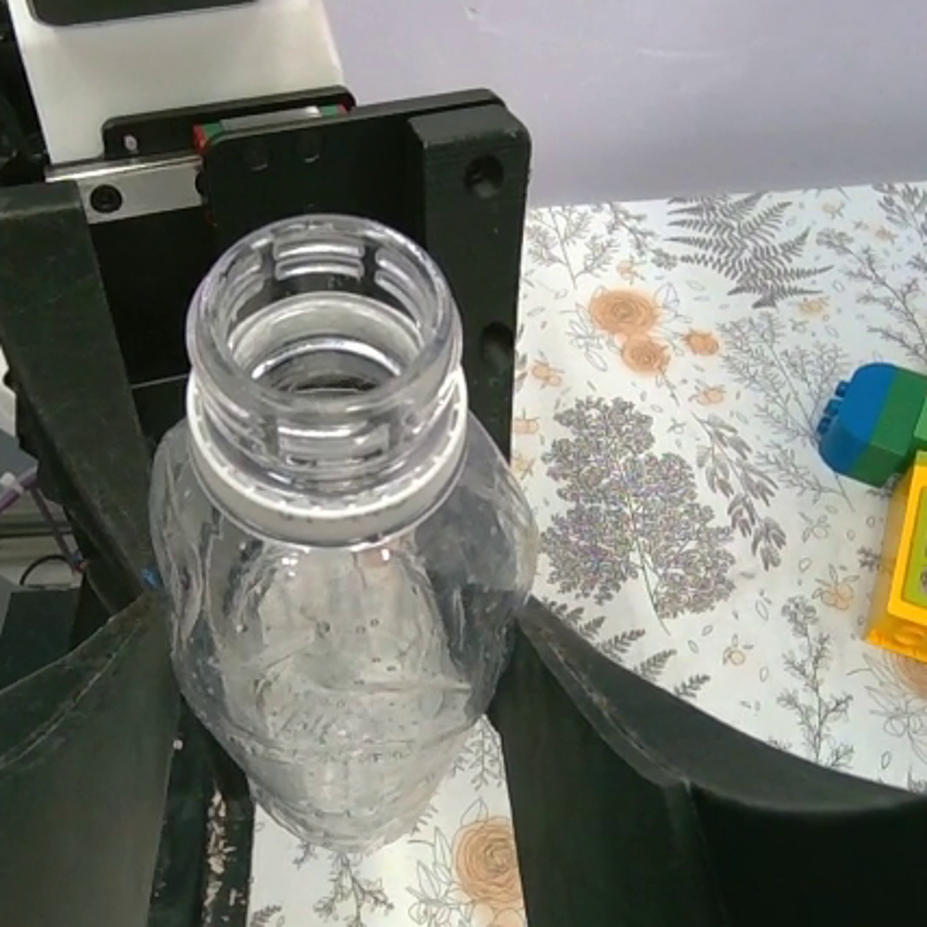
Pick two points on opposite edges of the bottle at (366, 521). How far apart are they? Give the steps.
Physical size: about 5.3 cm
Opposite edges: (169, 592), (508, 470)
Size in the image = sqrt((508 - 169)^2 + (592 - 470)^2) = 360 px
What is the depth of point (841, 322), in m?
0.549
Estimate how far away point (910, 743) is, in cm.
39.6
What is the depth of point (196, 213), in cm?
16.7
